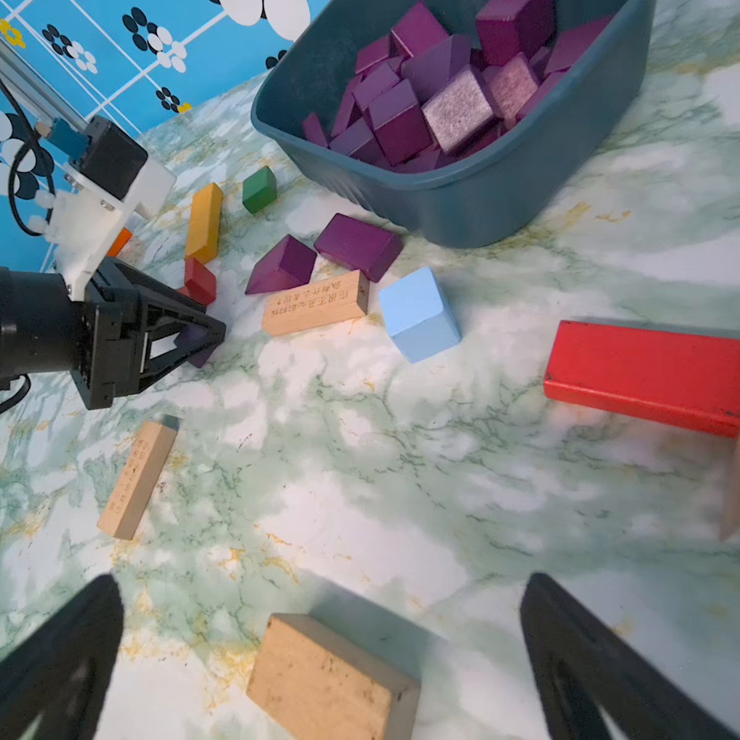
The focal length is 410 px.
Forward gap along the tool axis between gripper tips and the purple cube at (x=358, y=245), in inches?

About 8.1in.

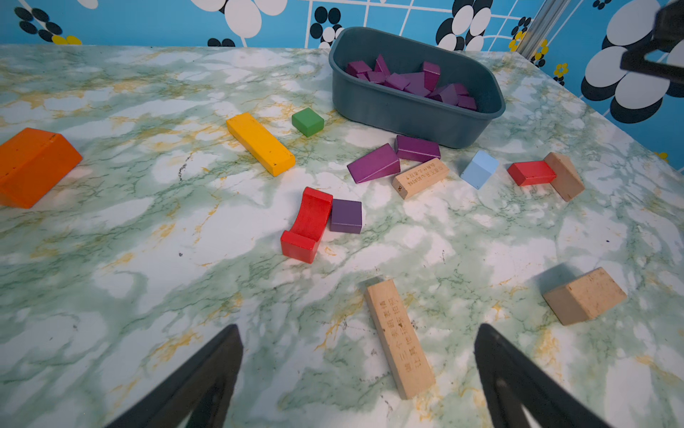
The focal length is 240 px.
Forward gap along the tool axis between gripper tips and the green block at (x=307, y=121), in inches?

About 10.1in.

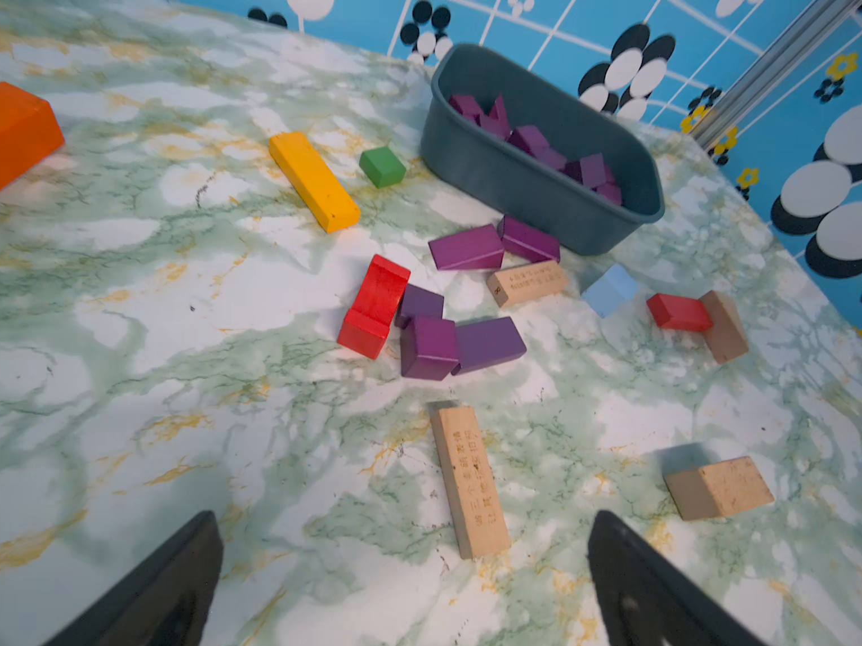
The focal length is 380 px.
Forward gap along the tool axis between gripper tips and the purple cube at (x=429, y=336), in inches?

About 5.8in.

